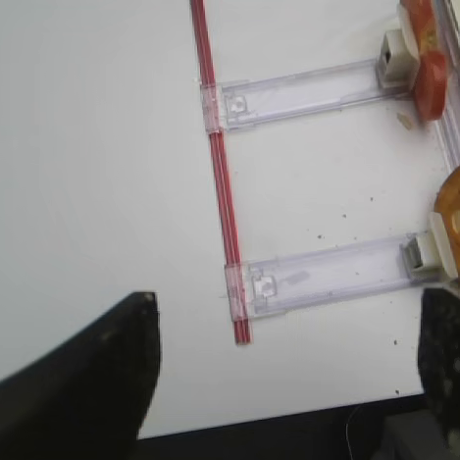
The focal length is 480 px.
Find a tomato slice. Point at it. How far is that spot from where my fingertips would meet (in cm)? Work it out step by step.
Where the fingertips would meet: pixel (290, 323), depth ≈ 12.1 cm
Tomato slice: pixel (430, 85), depth ≈ 30.1 cm
Ahead = object depth - fingertip depth = 30.1 - 12.1 = 18.0 cm
Right of the fingertips ≈ 8.8 cm
Down from the fingertips ≈ -10.7 cm
Total distance = √(ahead² + right² + down²) = √(18.0² + 8.8² + (-10.7)²) = 22.7 cm
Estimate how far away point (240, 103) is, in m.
0.365
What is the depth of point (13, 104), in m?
0.379
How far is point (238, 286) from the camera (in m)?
0.330
